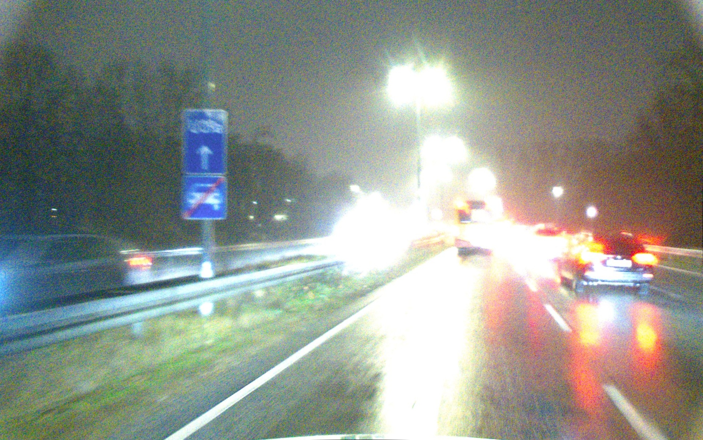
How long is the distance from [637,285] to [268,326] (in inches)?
381

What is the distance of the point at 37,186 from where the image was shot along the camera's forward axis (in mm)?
49795

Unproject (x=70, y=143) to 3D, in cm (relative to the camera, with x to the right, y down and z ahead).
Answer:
(-2204, -532, 4540)

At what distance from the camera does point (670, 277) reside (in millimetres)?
13991

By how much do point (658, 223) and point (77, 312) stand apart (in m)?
45.4

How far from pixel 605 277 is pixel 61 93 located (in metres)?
44.9

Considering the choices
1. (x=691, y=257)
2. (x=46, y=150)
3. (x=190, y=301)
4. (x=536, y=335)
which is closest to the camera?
(x=190, y=301)

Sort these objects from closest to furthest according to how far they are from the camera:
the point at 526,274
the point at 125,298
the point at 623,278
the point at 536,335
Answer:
the point at 125,298, the point at 536,335, the point at 623,278, the point at 526,274

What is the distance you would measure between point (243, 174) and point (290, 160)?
0.71 m

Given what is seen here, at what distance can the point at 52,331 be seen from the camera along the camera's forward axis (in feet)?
16.7

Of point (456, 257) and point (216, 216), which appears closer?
point (216, 216)

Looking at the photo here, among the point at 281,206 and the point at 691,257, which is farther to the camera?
the point at 691,257

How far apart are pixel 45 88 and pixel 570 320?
152ft

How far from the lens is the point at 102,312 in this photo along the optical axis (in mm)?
5734

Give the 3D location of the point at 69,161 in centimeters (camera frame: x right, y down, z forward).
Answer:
(-2253, -413, 4631)

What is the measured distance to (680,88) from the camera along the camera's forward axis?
1455 inches

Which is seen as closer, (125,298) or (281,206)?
(125,298)

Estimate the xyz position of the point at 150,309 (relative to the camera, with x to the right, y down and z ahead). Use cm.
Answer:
(-230, 98, 658)

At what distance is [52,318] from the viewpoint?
5.10 meters

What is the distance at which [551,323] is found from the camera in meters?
9.49

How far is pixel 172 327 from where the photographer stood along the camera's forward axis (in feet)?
26.0

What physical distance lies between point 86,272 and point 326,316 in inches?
159

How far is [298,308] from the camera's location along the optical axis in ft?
35.6
